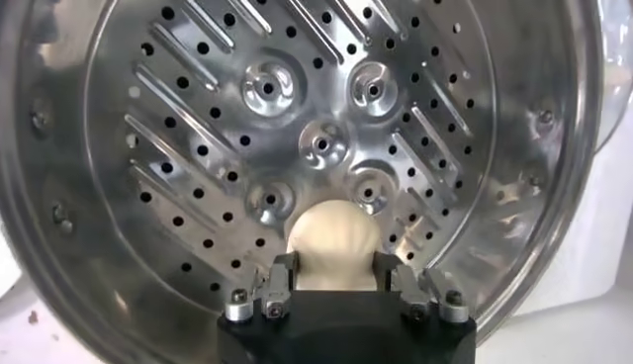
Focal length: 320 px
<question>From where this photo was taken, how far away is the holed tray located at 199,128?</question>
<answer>0.199 m</answer>
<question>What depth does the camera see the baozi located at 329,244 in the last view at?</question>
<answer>0.226 m</answer>
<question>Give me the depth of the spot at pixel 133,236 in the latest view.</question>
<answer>0.198 m</answer>
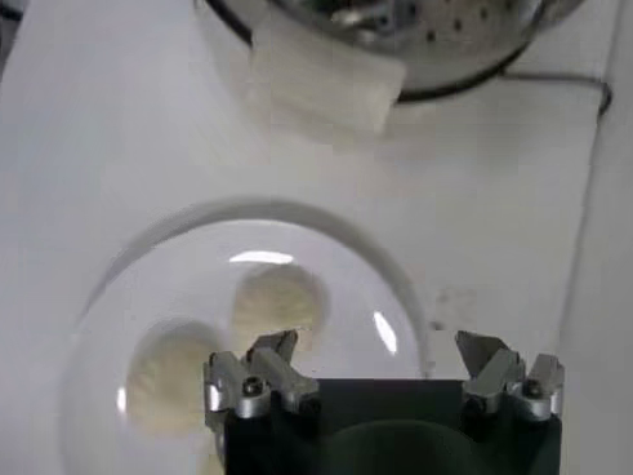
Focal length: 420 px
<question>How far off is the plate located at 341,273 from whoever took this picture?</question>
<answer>0.398 m</answer>
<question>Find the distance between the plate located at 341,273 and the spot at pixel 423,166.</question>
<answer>0.147 m</answer>
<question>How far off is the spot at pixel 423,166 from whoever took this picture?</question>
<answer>0.438 m</answer>
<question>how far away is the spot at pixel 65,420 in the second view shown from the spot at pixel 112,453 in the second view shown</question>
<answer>0.048 m</answer>
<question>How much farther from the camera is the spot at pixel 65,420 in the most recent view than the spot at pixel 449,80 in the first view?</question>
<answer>0.128 m</answer>
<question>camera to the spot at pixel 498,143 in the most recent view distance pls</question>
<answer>0.450 m</answer>
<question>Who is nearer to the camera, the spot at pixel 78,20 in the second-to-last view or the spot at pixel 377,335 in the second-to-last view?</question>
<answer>the spot at pixel 377,335 in the second-to-last view</answer>
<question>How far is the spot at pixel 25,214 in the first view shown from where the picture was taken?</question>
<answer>0.131 m</answer>
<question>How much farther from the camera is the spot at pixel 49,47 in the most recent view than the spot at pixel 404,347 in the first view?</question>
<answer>0.278 m</answer>
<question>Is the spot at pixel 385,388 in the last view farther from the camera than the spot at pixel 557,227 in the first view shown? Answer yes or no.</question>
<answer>no</answer>
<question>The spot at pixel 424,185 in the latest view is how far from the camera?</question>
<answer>0.437 m</answer>
